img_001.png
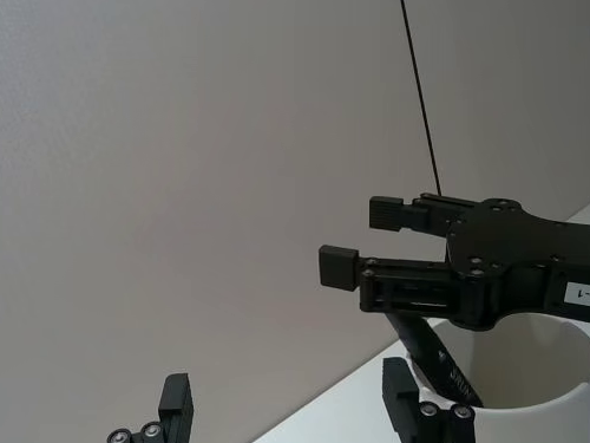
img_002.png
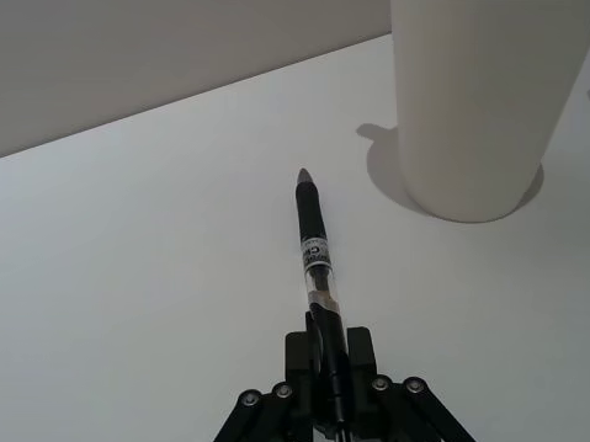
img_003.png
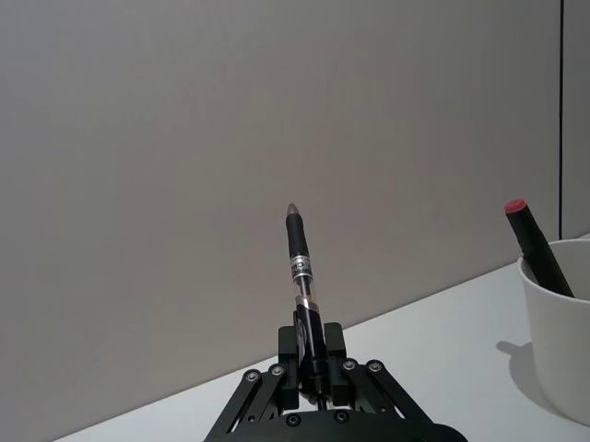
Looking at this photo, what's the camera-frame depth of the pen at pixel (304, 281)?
Roughly 17.4 cm
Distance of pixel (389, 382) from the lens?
Roughly 13.5 cm
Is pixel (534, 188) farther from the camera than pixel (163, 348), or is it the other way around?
Pixel (534, 188)
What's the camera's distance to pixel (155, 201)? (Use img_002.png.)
Roughly 26.4 cm
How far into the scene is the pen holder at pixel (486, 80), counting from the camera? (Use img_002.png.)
Roughly 17.0 cm
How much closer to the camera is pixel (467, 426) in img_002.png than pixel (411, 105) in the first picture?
26.7 cm
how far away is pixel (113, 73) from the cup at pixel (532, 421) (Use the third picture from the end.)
Roughly 29.2 cm
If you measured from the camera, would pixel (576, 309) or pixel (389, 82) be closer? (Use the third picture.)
Pixel (576, 309)
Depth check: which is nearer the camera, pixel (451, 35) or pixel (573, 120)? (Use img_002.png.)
Pixel (451, 35)
